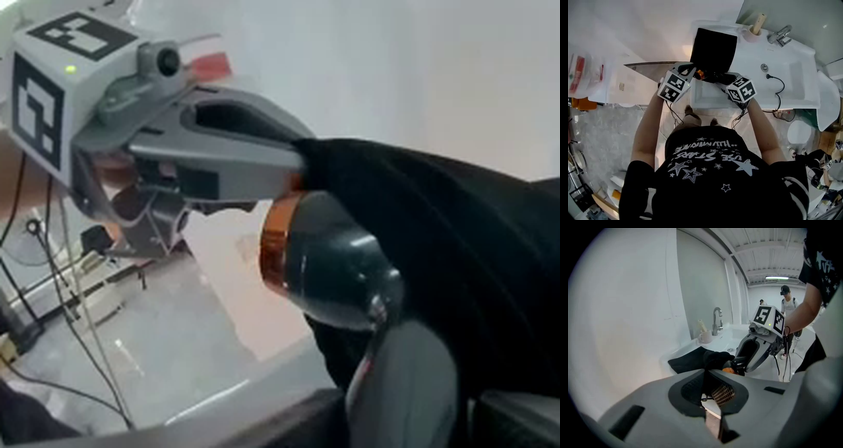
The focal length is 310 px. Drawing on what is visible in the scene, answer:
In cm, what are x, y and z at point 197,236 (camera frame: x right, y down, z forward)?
(-17.2, 2.5, 68.5)

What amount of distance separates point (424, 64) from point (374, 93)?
0.213m

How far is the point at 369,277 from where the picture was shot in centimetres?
11.1

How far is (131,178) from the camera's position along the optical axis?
0.195 m

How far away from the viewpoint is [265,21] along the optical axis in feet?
3.340

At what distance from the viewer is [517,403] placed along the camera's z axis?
0.064 m

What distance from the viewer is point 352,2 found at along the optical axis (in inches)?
25.75

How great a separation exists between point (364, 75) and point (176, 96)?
25.86 inches

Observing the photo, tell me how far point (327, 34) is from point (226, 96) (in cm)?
79.5

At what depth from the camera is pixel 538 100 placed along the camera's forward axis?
298 mm

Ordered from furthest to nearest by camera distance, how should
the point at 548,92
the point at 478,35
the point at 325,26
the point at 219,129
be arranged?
1. the point at 325,26
2. the point at 478,35
3. the point at 548,92
4. the point at 219,129

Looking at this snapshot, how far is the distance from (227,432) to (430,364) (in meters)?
0.063

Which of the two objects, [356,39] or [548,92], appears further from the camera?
[356,39]

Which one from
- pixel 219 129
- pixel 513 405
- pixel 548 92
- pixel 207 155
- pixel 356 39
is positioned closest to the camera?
pixel 513 405

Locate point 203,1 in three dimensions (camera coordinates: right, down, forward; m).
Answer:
(-0.196, -0.471, 0.635)

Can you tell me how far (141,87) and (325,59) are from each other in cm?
86.8

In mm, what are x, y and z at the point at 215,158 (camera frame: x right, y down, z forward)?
(-33, -33, 165)

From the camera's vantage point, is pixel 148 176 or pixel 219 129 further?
pixel 219 129

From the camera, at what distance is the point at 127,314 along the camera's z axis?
2897 mm

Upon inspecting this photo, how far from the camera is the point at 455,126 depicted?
0.482 m

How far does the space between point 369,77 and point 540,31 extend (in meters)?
0.478

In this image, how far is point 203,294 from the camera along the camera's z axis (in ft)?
8.603

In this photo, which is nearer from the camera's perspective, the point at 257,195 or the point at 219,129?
the point at 257,195
